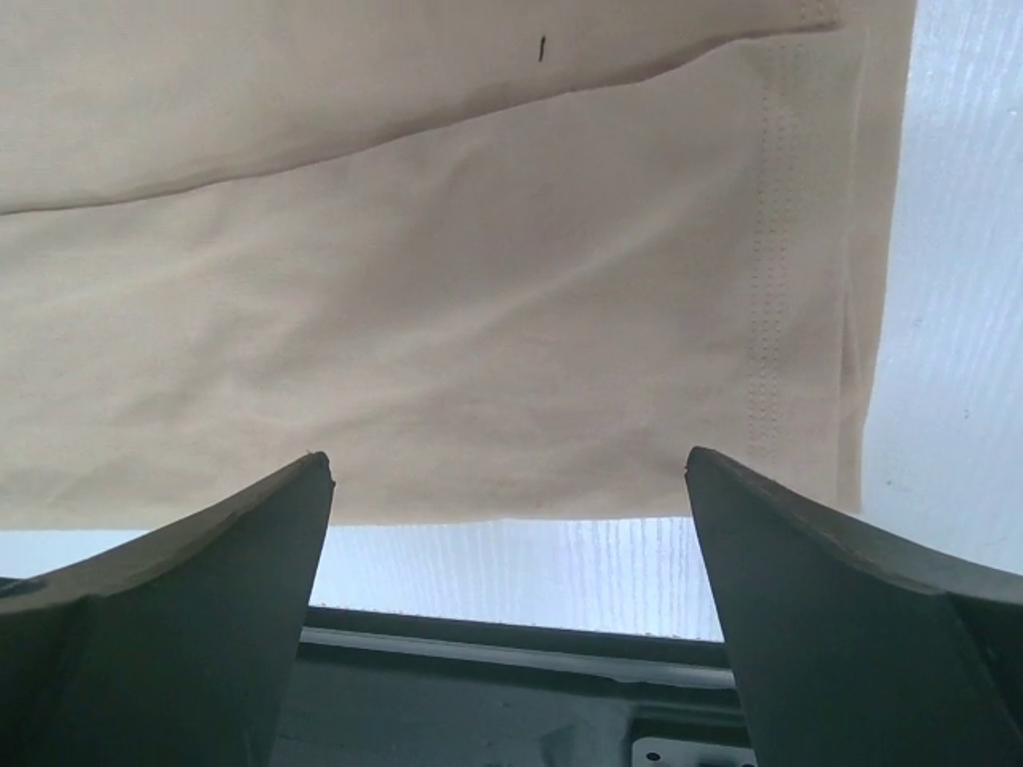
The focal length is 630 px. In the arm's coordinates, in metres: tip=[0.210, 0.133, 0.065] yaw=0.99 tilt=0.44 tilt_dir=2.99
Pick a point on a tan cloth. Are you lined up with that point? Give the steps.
Tan cloth: pixel (505, 307)
Going straight down, the gripper lands at: (542, 367)
Error right in the picture ≈ -0.011 m
Error up in the picture ≈ 0.019 m
Picture right, in the arm's axes = (cos(yaw), sin(yaw)) = (cos(0.99), sin(0.99)) = (0.549, 0.836)
Picture up, in the arm's axes = (-sin(yaw), cos(yaw)) = (-0.836, 0.549)
Move = error right × picture right + error up × picture up = -0.011 × (0.549, 0.836) + 0.019 × (-0.836, 0.549) = (-0.022, 0.001) m
Goal = tip + move = (0.210, 0.133) + (-0.022, 0.001) = (0.188, 0.134) m
Distance to move = √((-0.022)² + 0.001²) = 0.022 m
Lined up (within 0.02 m)? 0.022 ≥ 0.02, so no
